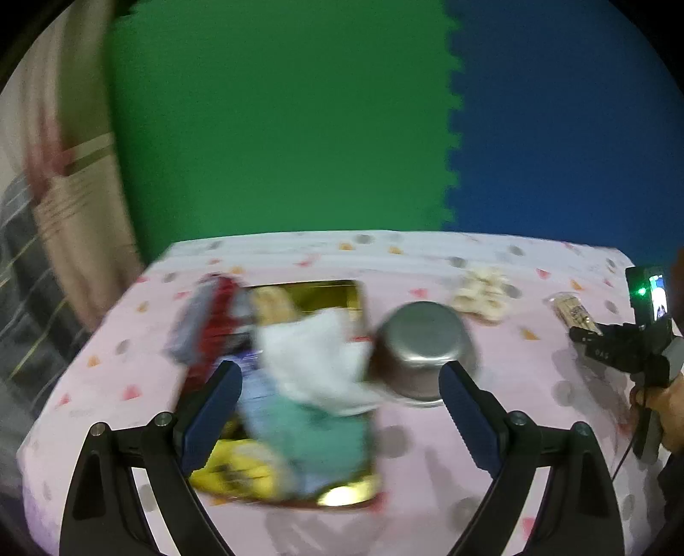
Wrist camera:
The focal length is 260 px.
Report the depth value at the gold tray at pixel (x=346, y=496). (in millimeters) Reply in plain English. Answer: The gold tray at pixel (x=346, y=496) sits about 136 mm away.
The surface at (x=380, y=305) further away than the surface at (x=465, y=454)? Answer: yep
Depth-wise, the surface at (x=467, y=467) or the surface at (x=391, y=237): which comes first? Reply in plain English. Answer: The surface at (x=467, y=467) is in front.
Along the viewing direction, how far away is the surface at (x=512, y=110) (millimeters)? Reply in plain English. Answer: The depth is 304 mm.
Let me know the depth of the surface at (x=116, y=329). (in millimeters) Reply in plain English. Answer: Close to 327 mm.
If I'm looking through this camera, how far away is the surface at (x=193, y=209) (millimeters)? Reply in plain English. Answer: Depth: 520 mm.
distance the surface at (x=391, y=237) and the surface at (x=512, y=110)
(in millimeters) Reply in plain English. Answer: Somewhere around 342 mm.
